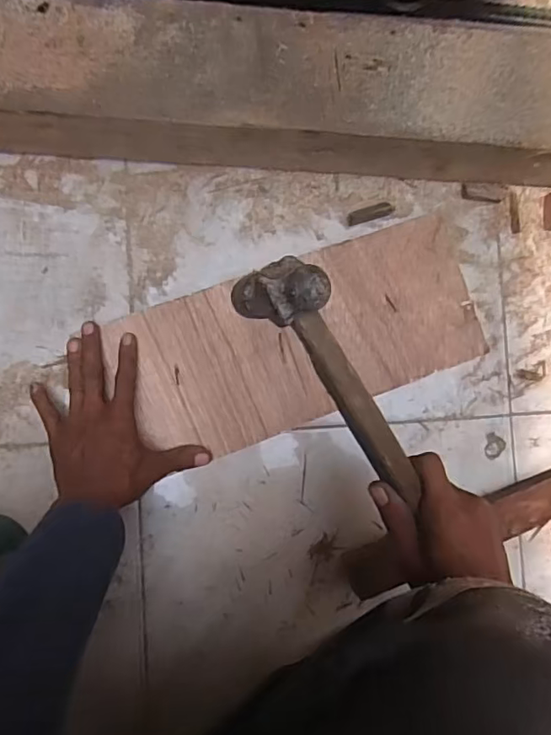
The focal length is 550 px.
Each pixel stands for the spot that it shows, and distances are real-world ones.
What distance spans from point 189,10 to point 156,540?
1.642 feet

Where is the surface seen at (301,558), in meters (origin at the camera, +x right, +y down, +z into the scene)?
(0.026, 0.195, 0.562)

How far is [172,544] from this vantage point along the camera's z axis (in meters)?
0.55

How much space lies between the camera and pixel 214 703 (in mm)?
545

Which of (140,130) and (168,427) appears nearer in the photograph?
(140,130)

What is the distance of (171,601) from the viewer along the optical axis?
1.789 feet

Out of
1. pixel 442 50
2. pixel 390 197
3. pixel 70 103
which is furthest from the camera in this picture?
pixel 390 197

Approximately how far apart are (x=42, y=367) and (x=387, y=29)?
18.33 inches

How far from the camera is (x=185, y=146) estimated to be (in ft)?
1.67

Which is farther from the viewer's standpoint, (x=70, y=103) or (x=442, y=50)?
(x=442, y=50)

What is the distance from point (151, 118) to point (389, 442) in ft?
1.14

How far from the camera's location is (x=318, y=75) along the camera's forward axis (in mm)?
510

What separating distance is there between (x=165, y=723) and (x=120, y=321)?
398mm

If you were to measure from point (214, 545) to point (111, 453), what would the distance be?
0.15 m

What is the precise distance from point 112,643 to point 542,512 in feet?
1.47

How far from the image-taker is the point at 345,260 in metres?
0.57

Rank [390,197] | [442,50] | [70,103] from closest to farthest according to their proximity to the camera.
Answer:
[70,103]
[442,50]
[390,197]

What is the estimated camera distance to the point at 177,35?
493 mm

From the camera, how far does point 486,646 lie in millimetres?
247

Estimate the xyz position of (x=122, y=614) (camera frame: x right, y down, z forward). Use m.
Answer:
(-0.150, 0.242, 0.537)

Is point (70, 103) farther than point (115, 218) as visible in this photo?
No

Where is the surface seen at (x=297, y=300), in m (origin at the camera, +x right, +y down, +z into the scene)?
(0.013, -0.038, 0.310)

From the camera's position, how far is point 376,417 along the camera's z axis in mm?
370
